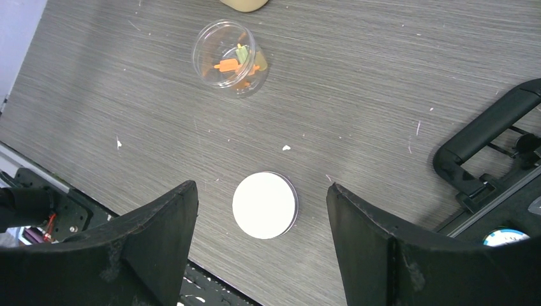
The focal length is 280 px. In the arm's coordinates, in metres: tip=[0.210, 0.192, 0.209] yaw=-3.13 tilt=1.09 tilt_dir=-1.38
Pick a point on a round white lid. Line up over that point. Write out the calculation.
Round white lid: pixel (265, 205)
Spot straight below the gripper: (317, 200)
Offset right in the picture ≈ -0.062 m
Offset up in the picture ≈ -0.006 m
Picture right, in the arm's axes = (cos(yaw), sin(yaw)) = (cos(-3.13), sin(-3.13)) = (-1.000, -0.012)
Picture up, in the arm's axes = (-sin(yaw), cos(yaw)) = (0.012, -1.000)
Move = offset right × picture right + offset up × picture up = -0.062 × (-1.000, -0.012) + (-0.006) × (0.012, -1.000) = (0.062, 0.007) m
New position = tip + move = (0.210, 0.192) + (0.062, 0.007) = (0.272, 0.199) m
Distance to move = √(0.062² + 0.007²) = 0.062 m
Lined up to begin with (within 0.02 m)? 0.062 ≥ 0.02, so no
